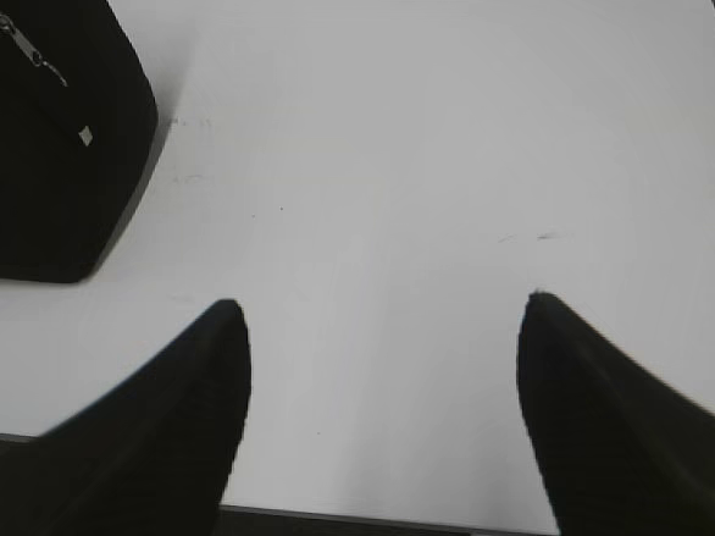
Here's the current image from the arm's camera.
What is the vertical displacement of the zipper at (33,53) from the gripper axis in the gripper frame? Up: 0.022 meters
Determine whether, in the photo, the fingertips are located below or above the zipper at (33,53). Below
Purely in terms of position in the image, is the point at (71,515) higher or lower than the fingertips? Lower
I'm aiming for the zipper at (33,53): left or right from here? Left
